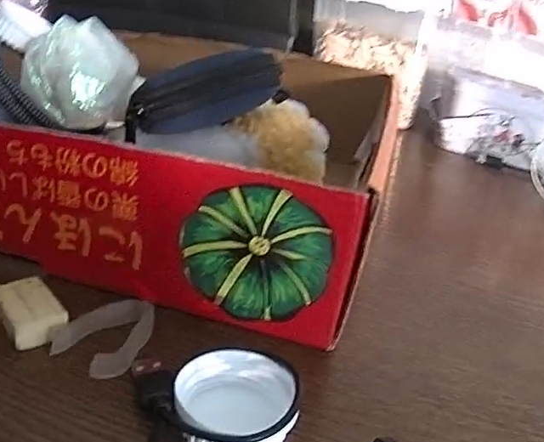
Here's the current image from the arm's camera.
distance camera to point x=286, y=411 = 19.2 centimetres
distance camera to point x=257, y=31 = 56.5 centimetres
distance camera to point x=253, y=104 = 27.5 centimetres
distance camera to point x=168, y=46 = 44.7 centimetres
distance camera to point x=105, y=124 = 31.2 centimetres
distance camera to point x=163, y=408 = 19.7 centimetres
